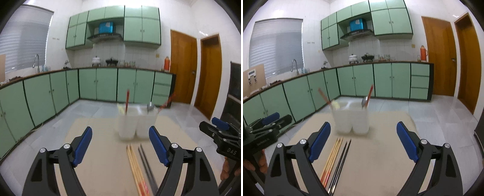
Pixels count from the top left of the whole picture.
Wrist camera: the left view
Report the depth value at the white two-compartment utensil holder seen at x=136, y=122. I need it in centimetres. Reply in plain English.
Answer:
Relative to the camera, the white two-compartment utensil holder seen at x=136, y=122 sits at a depth of 32.7 cm.
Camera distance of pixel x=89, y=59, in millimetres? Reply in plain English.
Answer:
Along the camera's viewing axis, pixel x=89, y=59 is 2255 mm out.
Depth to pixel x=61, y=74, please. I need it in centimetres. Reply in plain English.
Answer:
The distance between the lens and pixel x=61, y=74 is 135.1 cm.
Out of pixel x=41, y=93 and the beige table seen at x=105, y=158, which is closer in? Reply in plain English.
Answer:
When pixel x=41, y=93 and the beige table seen at x=105, y=158 are compared by distance to the camera, the closer is the beige table seen at x=105, y=158.
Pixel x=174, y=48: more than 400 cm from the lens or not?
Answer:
no
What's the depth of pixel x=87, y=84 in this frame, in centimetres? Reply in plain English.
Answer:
Measured from the camera, pixel x=87, y=84 is 196.6 cm away.
